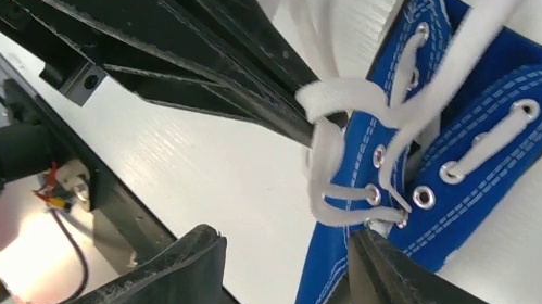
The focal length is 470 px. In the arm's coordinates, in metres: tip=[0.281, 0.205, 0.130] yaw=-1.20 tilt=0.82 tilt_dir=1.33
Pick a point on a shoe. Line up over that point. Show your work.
Shoe: pixel (520, 28)
Spot straight below the gripper: (374, 179)
Gap right in the picture ≈ 0.037 m
Gap up in the picture ≈ 0.059 m
Picture right, in the arm's axes = (cos(yaw), sin(yaw)) = (cos(-1.20), sin(-1.20)) = (0.362, -0.932)
Picture up, in the arm's axes = (-sin(yaw), cos(yaw)) = (0.932, 0.362)
Move = gap right × picture right + gap up × picture up = 0.037 × (0.362, -0.932) + 0.059 × (0.932, 0.362) = (0.068, -0.013) m
Goal = tip + move = (0.281, 0.205) + (0.068, -0.013) = (0.349, 0.192) m
Length of the move = √(0.068² + (-0.013)²) = 0.069 m
Lined up already (within 0.02 m)? 0.069 ≥ 0.02, so no
